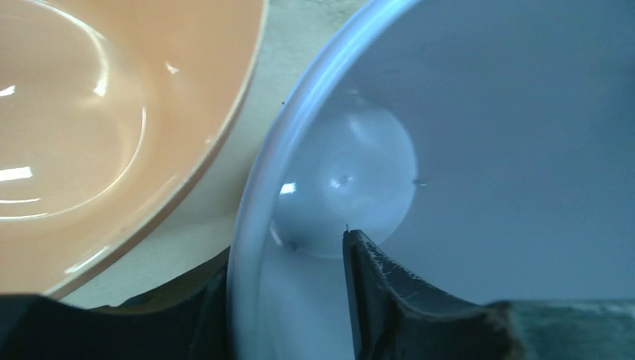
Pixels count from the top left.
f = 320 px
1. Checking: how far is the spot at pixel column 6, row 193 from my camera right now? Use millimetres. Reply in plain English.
249 mm or so.
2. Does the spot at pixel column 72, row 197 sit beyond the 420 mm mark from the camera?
No.
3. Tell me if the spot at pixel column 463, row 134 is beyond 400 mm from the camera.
No.
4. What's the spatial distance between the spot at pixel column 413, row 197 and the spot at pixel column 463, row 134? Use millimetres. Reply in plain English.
~58 mm
